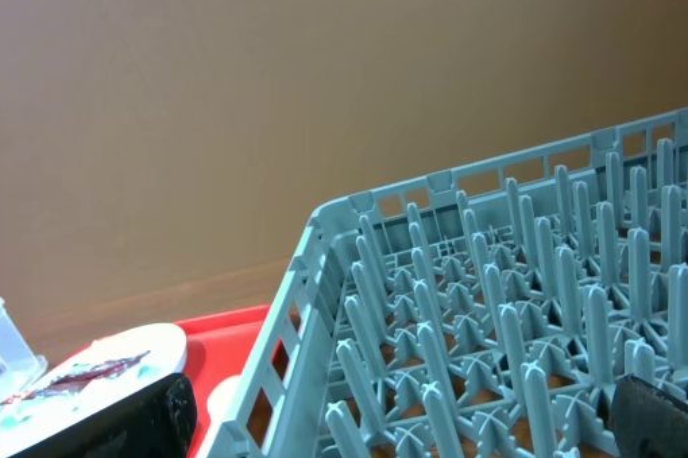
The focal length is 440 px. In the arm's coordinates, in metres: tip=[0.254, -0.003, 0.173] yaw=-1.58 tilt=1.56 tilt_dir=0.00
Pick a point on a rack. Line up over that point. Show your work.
Rack: at (568, 330)
Where the gripper would land: below the picture
Error right in the picture ≈ 0.088 m
Error up in the picture ≈ 0.206 m
Picture right, in the arm's axes = (cos(yaw), sin(yaw)) = (cos(-1.58), sin(-1.58)) = (-0.009, -1.000)
Picture up, in the arm's axes = (-sin(yaw), cos(yaw)) = (1.000, -0.009)
Move = error right × picture right + error up × picture up = 0.088 × (-0.009, -1.000) + 0.206 × (1.000, -0.009) = (0.205, -0.090) m
Goal = tip + move = (0.254, -0.003) + (0.205, -0.090) = (0.459, -0.093) m
Length of the move = √(0.205² + (-0.090)²) = 0.224 m
Lined up before moving (within 0.02 m)? 0.224 ≥ 0.02, so no
